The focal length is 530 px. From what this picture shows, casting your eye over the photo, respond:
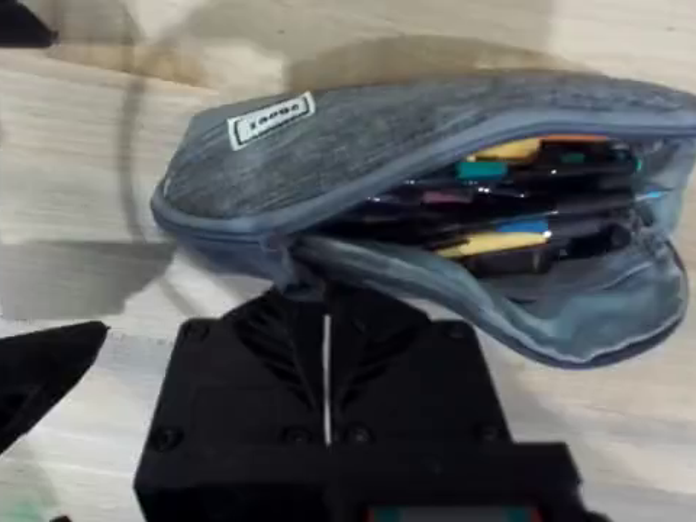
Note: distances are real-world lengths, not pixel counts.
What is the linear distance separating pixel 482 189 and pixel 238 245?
0.378 ft

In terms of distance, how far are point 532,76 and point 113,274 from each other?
21.9cm

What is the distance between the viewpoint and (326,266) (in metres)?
0.21

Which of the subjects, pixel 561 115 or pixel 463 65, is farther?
pixel 463 65

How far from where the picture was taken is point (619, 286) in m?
0.24

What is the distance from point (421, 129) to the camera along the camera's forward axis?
17.4 cm

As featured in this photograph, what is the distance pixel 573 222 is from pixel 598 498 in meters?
0.21

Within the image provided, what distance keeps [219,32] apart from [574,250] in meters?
0.20

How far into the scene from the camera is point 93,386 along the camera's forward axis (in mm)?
296

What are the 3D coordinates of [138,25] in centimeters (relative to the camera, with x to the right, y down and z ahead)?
(-9.5, -10.8, 23.6)

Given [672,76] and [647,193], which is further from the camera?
[672,76]

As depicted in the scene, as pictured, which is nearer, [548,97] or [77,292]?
[548,97]

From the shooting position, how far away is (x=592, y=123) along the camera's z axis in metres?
0.17

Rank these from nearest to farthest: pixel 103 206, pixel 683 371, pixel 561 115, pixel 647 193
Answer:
pixel 561 115, pixel 647 193, pixel 103 206, pixel 683 371

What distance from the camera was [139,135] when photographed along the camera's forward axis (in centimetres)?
25.2

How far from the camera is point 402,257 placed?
216 mm

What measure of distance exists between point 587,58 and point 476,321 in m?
0.14

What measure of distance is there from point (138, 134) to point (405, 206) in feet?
0.44

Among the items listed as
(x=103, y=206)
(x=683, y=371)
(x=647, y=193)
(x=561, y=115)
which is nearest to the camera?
(x=561, y=115)

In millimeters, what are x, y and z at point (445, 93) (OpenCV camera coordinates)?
(34, -58, 185)

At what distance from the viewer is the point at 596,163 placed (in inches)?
9.61

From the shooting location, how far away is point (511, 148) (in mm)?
236

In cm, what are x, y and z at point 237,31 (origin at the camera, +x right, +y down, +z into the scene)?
(-5.1, -10.6, 24.0)
